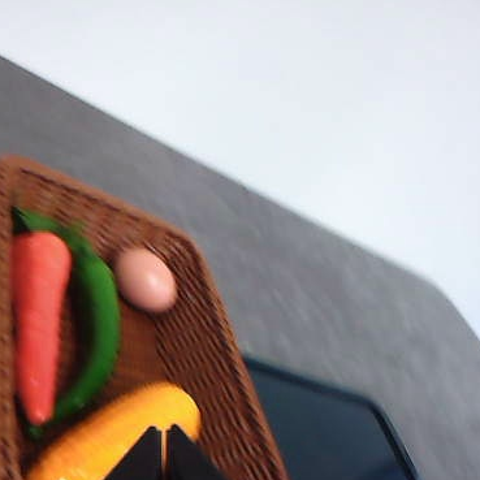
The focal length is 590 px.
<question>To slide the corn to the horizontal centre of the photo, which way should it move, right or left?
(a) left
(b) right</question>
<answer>b</answer>
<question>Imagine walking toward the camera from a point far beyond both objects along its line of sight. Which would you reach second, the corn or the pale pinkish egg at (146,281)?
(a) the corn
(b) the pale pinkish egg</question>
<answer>a</answer>
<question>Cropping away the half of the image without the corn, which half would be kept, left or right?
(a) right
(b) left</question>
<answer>b</answer>
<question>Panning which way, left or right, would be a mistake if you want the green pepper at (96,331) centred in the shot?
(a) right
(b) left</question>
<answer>a</answer>
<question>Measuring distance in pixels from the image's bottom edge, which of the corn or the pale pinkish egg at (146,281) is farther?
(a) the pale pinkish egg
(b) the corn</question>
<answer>a</answer>
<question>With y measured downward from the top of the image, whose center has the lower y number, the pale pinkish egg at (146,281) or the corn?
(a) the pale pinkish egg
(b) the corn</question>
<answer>a</answer>
